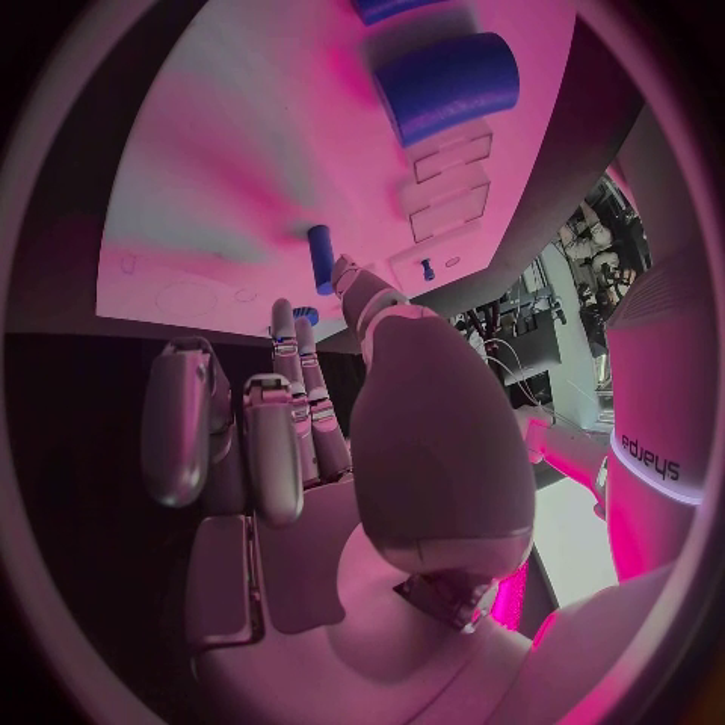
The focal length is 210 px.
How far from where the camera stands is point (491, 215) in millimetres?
176

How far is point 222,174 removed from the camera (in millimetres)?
81

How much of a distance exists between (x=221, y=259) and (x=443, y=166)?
17.5 cm

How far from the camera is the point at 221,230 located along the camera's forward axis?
0.373 feet

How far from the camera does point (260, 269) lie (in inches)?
6.74

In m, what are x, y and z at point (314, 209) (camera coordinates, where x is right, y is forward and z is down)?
(-0.030, 0.131, -0.088)

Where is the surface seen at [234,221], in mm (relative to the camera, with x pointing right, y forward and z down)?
(-83, 113, -77)

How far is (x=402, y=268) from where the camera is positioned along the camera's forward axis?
0.775ft

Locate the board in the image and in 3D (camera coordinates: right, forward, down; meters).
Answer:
(212, 198), at (-0.087, 0.090, -0.079)

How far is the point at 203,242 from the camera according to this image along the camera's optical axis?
0.375 ft

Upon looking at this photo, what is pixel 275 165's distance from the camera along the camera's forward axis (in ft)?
0.297

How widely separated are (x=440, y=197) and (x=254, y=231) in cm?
13.9

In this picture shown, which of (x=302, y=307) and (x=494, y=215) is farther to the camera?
(x=302, y=307)

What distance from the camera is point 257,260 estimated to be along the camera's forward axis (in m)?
0.159

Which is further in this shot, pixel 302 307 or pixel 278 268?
pixel 302 307

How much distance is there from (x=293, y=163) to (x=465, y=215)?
140 millimetres

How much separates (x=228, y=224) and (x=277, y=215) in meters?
0.035

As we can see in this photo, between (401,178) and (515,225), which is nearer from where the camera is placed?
(401,178)
